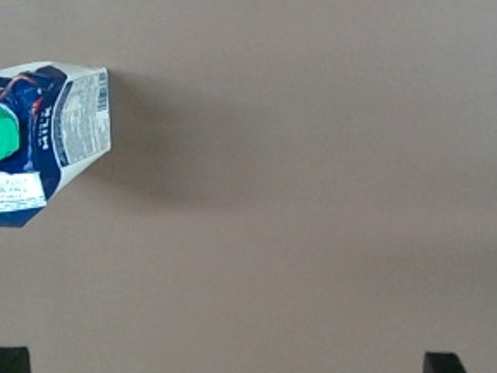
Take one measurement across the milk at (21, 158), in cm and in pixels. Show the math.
Actual size: about 9.5 cm
Endpoints: (20, 66), (23, 224)
Size in pixels = sqrt((23 - 20)^2 + (224 - 66)^2) = 158 px
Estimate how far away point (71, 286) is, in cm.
58.5
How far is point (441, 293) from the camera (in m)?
0.602
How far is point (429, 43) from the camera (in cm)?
56.7
